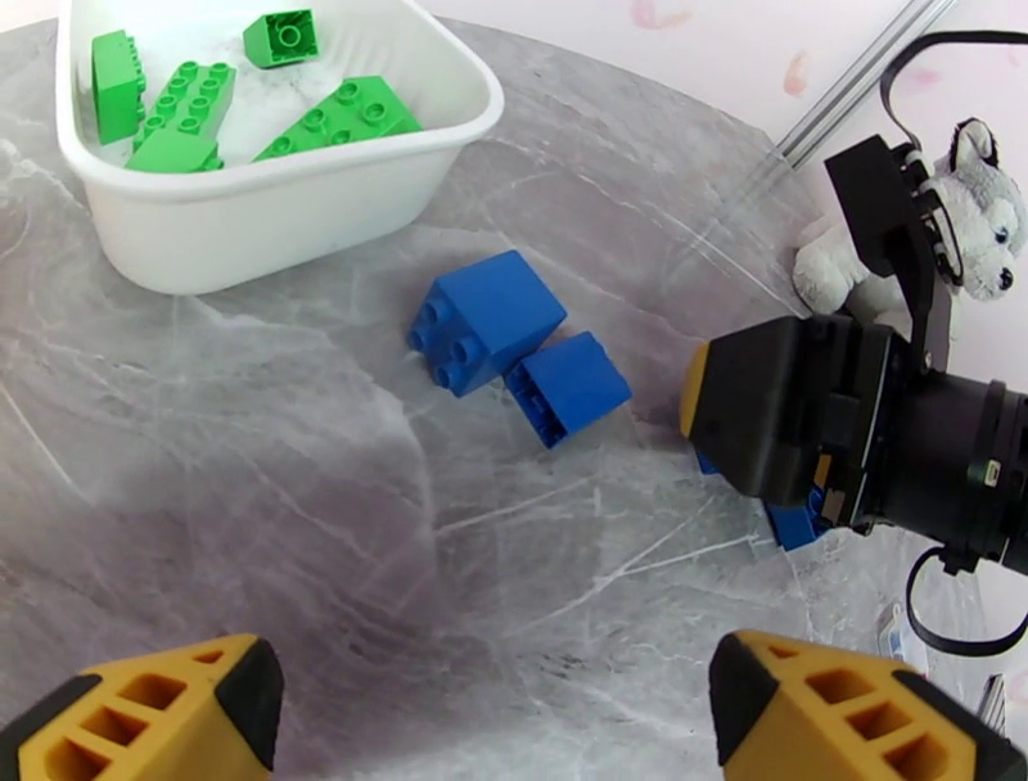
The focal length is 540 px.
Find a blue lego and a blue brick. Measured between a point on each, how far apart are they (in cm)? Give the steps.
Blue lego: at (487, 312), depth ≈ 17.1 cm
Blue brick: at (797, 527), depth ≈ 21.6 cm
Difference across the image ≈ 16.5 cm
Depth difference = 21.6 - 17.1 = 4.5 cm
Total distance = √(difference across the image² + depth difference²) = √(16.5² + 4.5²) = 17.1 cm
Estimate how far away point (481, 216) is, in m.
0.239
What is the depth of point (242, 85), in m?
0.214
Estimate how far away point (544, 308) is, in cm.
18.3
